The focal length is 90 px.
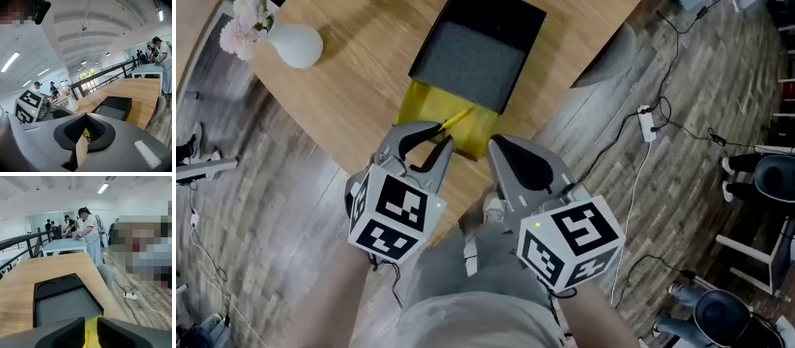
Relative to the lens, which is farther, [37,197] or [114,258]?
[37,197]

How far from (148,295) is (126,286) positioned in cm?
45.5

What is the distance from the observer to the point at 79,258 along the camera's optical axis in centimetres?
89.1

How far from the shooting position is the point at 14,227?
15.882 ft

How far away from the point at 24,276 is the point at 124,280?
1801mm

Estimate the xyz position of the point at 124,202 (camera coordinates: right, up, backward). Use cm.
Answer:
(215.2, 350.8, -446.7)

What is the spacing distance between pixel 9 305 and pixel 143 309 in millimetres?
1524

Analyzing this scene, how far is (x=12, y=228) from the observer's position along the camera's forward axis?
4789 mm

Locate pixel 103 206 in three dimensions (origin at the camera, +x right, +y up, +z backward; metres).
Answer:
(1.073, 3.574, -5.303)

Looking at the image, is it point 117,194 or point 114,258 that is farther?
point 117,194

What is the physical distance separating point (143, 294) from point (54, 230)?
2.939 m

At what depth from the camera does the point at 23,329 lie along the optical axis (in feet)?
0.760

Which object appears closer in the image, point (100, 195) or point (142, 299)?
point (142, 299)

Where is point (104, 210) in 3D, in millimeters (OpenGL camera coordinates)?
(1126, 3378, -5410)

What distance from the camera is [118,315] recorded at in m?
0.283

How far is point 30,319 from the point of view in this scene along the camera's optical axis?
0.274 metres

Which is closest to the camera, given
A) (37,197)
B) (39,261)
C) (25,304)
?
(25,304)

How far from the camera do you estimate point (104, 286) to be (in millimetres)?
447

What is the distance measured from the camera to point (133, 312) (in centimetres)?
105.3

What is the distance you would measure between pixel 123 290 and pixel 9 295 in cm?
166.4

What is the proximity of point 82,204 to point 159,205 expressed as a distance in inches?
162.54

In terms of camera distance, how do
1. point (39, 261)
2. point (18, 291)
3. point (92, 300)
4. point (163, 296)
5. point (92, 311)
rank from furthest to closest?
point (163, 296)
point (39, 261)
point (18, 291)
point (92, 300)
point (92, 311)
